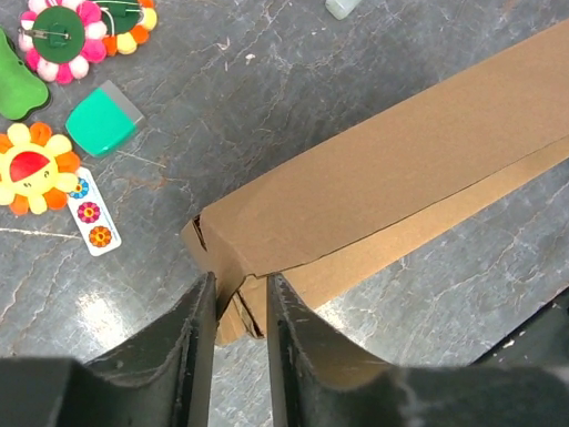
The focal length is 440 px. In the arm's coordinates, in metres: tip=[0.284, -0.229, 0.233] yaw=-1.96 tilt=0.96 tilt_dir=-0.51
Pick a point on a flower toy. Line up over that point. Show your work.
Flower toy: at (29, 164)
Spot straight below the gripper: (232, 277)
Gap right in the picture ≈ -0.130 m
Gap up in the picture ≈ 0.077 m
Picture right, in the arm's axes = (cos(yaw), sin(yaw)) = (cos(-1.96), sin(-1.96)) = (-0.379, -0.925)
Picture up, in the arm's axes = (-sin(yaw), cos(yaw)) = (0.925, -0.379)
Move = gap right × picture right + gap up × picture up = -0.130 × (-0.379, -0.925) + 0.077 × (0.925, -0.379) = (0.120, 0.091) m
Goal = tip + move = (0.284, -0.229) + (0.120, 0.091) = (0.404, -0.138) m
Length of the move = √(0.120² + 0.091²) = 0.151 m
Lined up already (within 0.02 m)? 0.151 ≥ 0.02, so no
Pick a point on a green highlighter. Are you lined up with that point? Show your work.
Green highlighter: at (104, 120)
Spot straight below the gripper: (232, 277)
Gap right in the picture ≈ -0.076 m
Gap up in the picture ≈ 0.114 m
Picture right, in the arm's axes = (cos(yaw), sin(yaw)) = (cos(-1.96), sin(-1.96)) = (-0.379, -0.925)
Picture up, in the arm's axes = (-sin(yaw), cos(yaw)) = (0.925, -0.379)
Move = gap right × picture right + gap up × picture up = -0.076 × (-0.379, -0.925) + 0.114 × (0.925, -0.379) = (0.134, 0.027) m
Goal = tip + move = (0.284, -0.229) + (0.134, 0.027) = (0.418, -0.202) m
Length of the move = √(0.134² + 0.027²) = 0.137 m
Lined up (within 0.02 m)? 0.137 ≥ 0.02, so no
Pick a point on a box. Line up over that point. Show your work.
Box: at (354, 203)
Spot straight below the gripper: (232, 277)
Gap right in the picture ≈ 0.051 m
Gap up in the picture ≈ 0.031 m
Picture right, in the arm's axes = (cos(yaw), sin(yaw)) = (cos(-1.96), sin(-1.96)) = (-0.379, -0.925)
Picture up, in the arm's axes = (-sin(yaw), cos(yaw)) = (0.925, -0.379)
Move = gap right × picture right + gap up × picture up = 0.051 × (-0.379, -0.925) + 0.031 × (0.925, -0.379) = (0.009, -0.059) m
Goal = tip + move = (0.284, -0.229) + (0.009, -0.059) = (0.293, -0.288) m
Length of the move = √(0.009² + (-0.059)²) = 0.060 m
Lined up already (within 0.02 m)? 0.060 ≥ 0.02, so no
